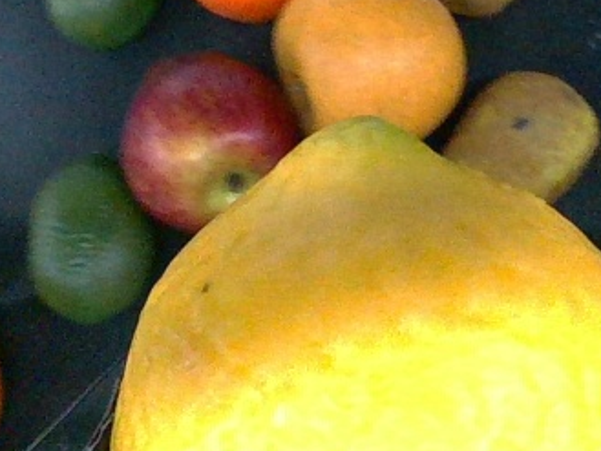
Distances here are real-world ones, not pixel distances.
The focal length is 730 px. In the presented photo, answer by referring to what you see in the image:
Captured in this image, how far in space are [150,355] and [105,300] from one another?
0.26 m

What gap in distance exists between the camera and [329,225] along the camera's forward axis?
0.241 ft

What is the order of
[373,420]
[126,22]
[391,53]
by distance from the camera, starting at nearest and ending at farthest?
[373,420] < [391,53] < [126,22]

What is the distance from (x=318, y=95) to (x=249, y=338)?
0.843 feet

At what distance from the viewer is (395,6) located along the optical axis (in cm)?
31.8

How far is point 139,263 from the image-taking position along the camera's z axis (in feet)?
1.09

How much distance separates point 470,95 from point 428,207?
0.29 m

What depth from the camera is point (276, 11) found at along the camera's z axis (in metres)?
0.37

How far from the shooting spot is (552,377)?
6.4 cm

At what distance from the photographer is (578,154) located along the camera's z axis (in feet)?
1.01

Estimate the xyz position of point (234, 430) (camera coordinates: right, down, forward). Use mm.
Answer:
(-6, 18, 64)

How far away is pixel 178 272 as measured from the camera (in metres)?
0.08

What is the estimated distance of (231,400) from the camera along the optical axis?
0.213 feet

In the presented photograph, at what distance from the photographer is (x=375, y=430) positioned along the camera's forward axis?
2.42 inches

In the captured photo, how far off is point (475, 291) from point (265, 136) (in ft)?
0.86

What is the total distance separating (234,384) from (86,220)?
0.28 meters

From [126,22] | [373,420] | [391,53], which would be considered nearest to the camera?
[373,420]

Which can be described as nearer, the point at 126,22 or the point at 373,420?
the point at 373,420

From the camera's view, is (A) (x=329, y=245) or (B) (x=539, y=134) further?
(B) (x=539, y=134)

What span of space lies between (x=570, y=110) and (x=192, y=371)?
282 mm

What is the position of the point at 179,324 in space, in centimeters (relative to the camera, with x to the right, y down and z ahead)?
(-1.2, 1.0, 7.3)

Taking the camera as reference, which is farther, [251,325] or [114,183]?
[114,183]

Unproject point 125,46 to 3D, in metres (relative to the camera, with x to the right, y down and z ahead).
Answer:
(-0.099, -0.102, 0.413)
